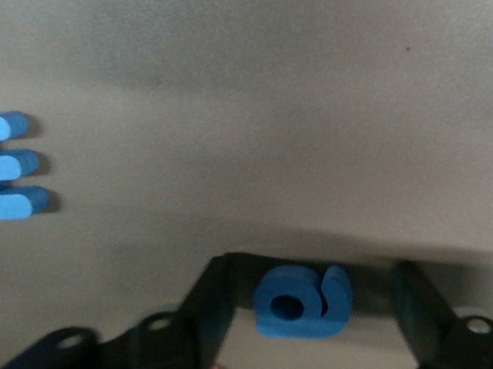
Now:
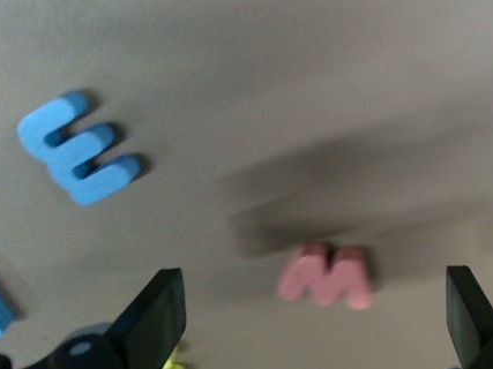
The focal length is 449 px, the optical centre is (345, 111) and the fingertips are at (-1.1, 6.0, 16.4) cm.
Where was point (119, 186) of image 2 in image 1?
[21, 214]
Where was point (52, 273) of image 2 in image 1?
out of view
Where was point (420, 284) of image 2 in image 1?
out of view
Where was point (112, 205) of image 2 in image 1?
[6, 230]
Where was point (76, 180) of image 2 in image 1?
out of view
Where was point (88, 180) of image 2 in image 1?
out of view
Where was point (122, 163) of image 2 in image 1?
[33, 194]
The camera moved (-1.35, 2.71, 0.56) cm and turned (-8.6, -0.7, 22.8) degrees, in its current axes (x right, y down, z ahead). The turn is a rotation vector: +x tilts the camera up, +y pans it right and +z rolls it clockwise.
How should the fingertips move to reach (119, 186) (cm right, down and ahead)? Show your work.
Match in image 1: (21, 214)
Lens distortion: small
Corrected for the turn = (21, 214) rotated by (8.6, 0.7, -22.8) degrees = (91, 256)
Shift in y = 256 - 186 = 70 px
Pixels from centre = 256 - 111 = 145 px
Depth = (focal length * move down - pixels from centre * move ahead) / shift = (449 * 2.71 - 145 * 0.56) / 70 = (1216.79 - 81.2) / 70 = 1135.59 / 70 = 16.2 cm
Right of the camera = (x - centre x) * depth / focal length = (119 - 345) * 16.2 / 449 = -8.2 cm
Down from the camera = (y - centre y) * depth / focal length = (186 - 111) * 16.2 / 449 = 2.7 cm
Offset = (right, down, depth) - fingertips = (-8.2, 2.7, 16.2) - (-1.1, 6.0, 16.4) = (-7.1, -3.3, -0.2) cm
Would closing now pinch that exact spot? no
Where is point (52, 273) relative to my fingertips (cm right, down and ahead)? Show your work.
Match in image 1: out of view, so can't triangulate
Depth by eye: about 17.7 cm
Right of the camera: about -11.7 cm
Down from the camera: about 6.5 cm
Offset = (right, down, depth) - fingertips = (-11.7, 6.5, 17.7) - (-1.1, 6.0, 16.4) = (-10.6, 0.5, 1.3) cm
Would closing now pinch that exact spot? no
